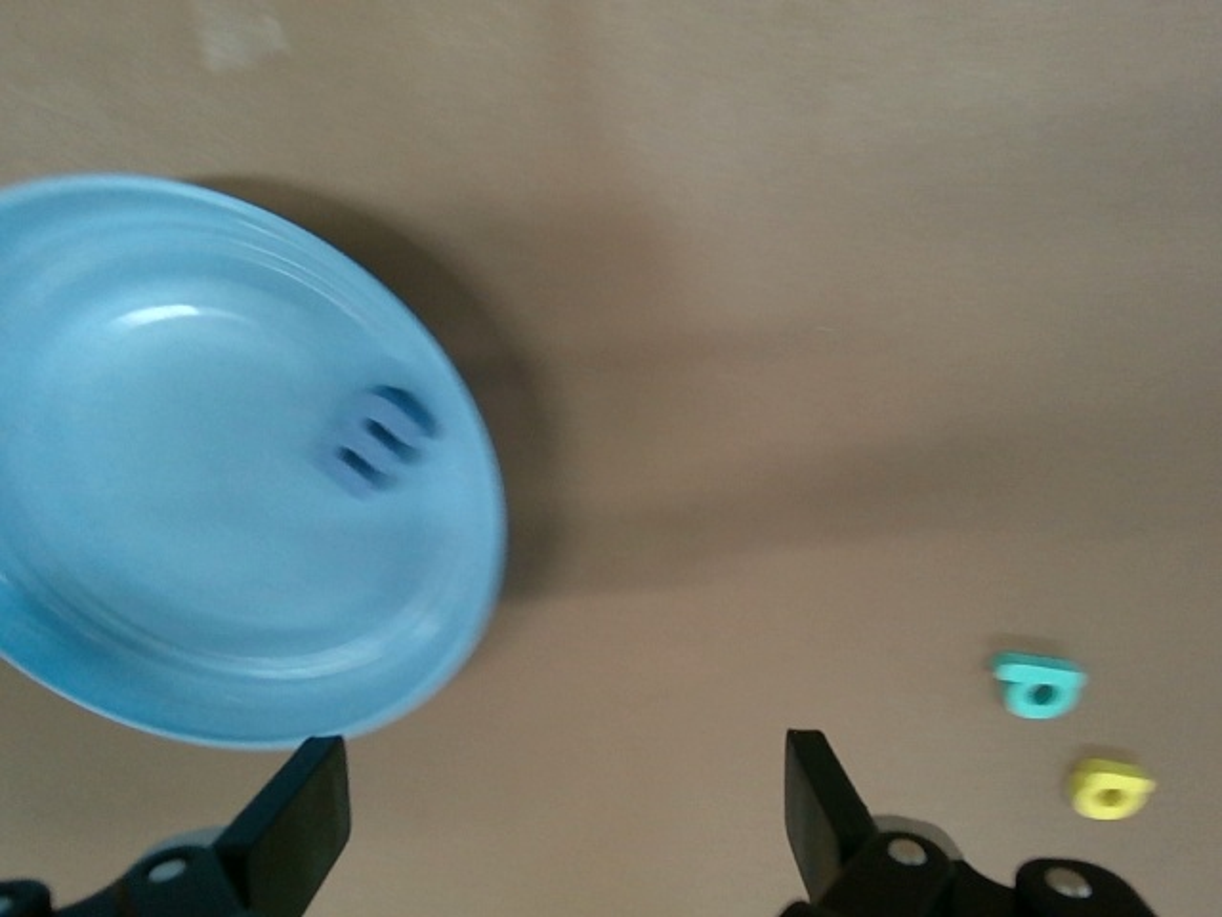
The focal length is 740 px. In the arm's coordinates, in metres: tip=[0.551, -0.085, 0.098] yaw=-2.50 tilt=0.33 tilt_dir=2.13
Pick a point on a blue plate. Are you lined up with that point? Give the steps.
Blue plate: at (252, 507)
Going straight down, the gripper lands at: (595, 520)
Offset right in the picture ≈ -0.120 m
Offset up in the picture ≈ 0.008 m
Picture right, in the arm's axes = (cos(yaw), sin(yaw)) = (cos(-2.50), sin(-2.50)) = (-0.801, -0.598)
Picture up, in the arm's axes = (-sin(yaw), cos(yaw)) = (0.598, -0.801)
Move = offset right × picture right + offset up × picture up = -0.120 × (-0.801, -0.598) + 0.008 × (0.598, -0.801) = (0.101, 0.065) m
New position = tip + move = (0.551, -0.085) + (0.101, 0.065) = (0.652, -0.020) m
Length of the move = √(0.101² + 0.065²) = 0.120 m
Lined up (within 0.02 m)? 0.120 ≥ 0.02, so no
